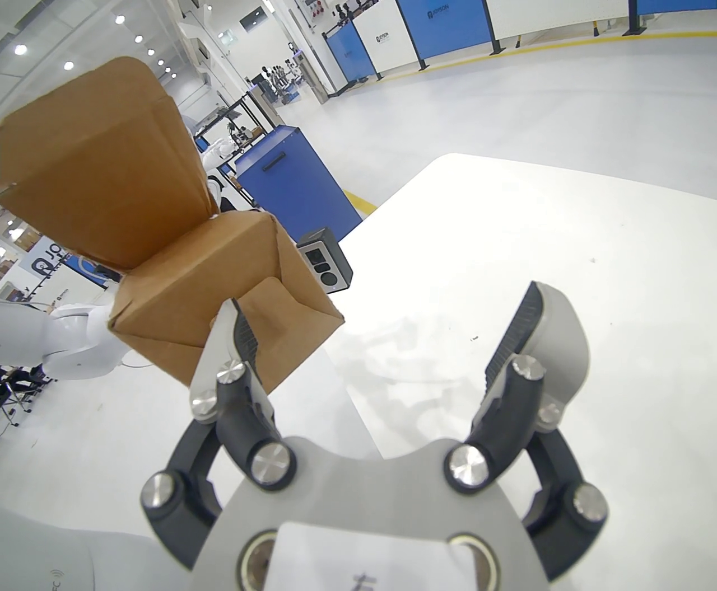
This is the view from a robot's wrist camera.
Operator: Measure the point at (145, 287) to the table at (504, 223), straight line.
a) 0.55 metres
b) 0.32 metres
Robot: a
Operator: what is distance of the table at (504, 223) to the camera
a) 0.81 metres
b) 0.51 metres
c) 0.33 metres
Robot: b
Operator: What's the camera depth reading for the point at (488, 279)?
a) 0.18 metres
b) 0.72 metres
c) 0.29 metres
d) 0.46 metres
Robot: d
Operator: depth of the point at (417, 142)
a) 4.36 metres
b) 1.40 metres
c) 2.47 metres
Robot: c
